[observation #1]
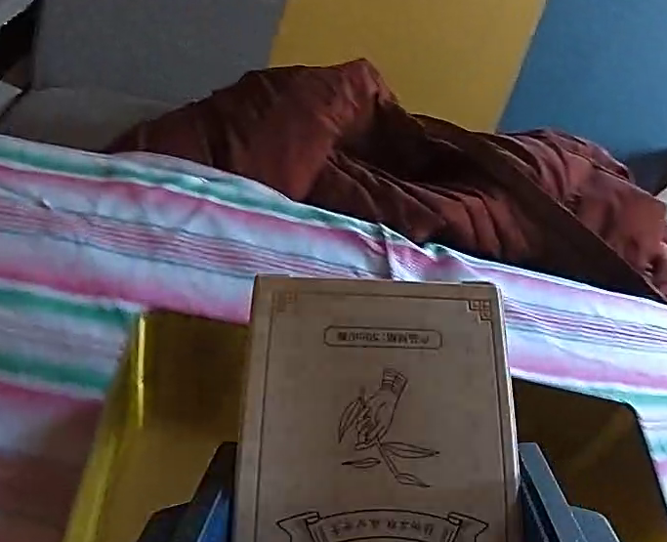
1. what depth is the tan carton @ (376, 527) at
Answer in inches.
3.8 inches
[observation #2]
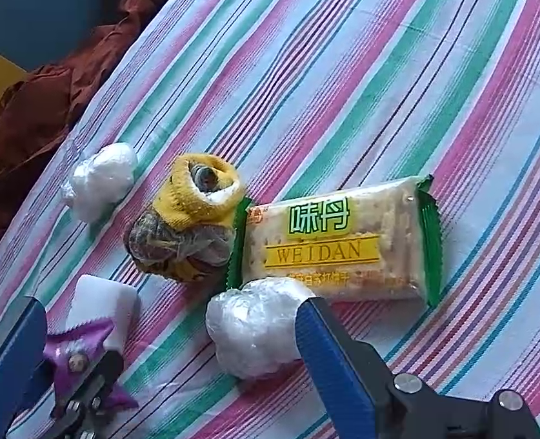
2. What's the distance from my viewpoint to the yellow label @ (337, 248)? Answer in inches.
7.0 inches
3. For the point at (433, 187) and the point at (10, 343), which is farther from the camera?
the point at (433, 187)
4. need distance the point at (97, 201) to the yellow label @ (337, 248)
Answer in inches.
8.1 inches
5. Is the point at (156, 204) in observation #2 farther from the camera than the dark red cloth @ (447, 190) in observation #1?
no
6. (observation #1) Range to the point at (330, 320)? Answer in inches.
4.7 inches
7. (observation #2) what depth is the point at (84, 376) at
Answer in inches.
7.4 inches
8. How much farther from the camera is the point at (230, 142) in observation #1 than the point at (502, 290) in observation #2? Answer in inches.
14.5 inches
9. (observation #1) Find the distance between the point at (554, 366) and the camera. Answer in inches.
15.9 inches
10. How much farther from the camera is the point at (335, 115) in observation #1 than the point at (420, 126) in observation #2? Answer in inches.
13.8 inches
